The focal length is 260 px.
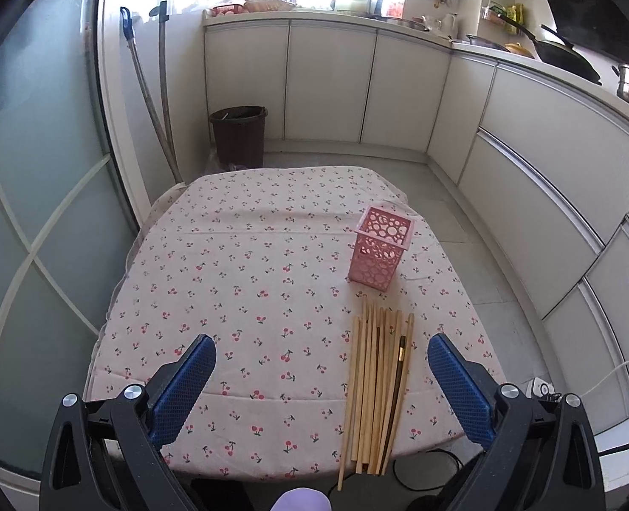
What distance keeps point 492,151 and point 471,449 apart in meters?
1.003

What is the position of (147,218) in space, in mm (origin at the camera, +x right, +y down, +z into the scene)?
(-385, -87, 511)

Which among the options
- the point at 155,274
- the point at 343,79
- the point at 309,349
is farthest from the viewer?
the point at 343,79

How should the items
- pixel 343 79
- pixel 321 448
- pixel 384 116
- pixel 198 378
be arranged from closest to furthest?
pixel 198 378 < pixel 321 448 < pixel 343 79 < pixel 384 116

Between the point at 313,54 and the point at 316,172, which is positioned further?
the point at 313,54

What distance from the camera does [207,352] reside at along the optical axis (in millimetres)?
100

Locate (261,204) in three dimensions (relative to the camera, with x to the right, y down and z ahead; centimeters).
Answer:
(-11.3, -10.9, 54.3)

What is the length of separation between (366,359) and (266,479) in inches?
7.95

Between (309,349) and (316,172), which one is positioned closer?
(309,349)

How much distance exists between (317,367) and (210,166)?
3.349 feet

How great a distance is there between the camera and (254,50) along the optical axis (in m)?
0.914

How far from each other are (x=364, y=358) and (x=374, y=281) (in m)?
0.126

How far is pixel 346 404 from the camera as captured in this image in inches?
11.01

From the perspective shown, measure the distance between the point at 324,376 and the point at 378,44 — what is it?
1.327 m

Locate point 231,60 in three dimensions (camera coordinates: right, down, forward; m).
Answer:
(-0.396, -0.918, 0.935)

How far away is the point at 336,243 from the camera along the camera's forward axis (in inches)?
18.95

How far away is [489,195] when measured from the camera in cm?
84.2

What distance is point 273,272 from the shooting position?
424 mm

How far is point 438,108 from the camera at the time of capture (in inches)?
44.76

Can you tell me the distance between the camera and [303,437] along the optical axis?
0.816 feet

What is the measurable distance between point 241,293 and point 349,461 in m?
0.282

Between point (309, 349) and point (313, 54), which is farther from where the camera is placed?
point (313, 54)

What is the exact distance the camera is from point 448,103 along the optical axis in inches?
40.83
